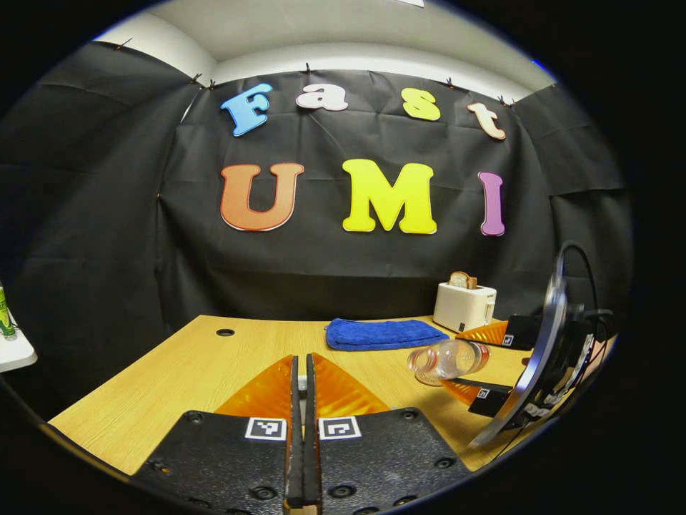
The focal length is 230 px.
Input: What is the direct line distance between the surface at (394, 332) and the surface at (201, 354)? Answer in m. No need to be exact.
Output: 0.51 meters.
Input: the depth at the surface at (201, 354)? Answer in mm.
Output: 402 millimeters.
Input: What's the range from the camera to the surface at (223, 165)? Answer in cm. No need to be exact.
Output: 73 centimeters.
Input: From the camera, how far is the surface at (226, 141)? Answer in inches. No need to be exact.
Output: 29 inches.
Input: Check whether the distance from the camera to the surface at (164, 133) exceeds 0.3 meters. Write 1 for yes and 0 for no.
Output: 1
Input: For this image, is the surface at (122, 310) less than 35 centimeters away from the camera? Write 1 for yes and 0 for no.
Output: 0
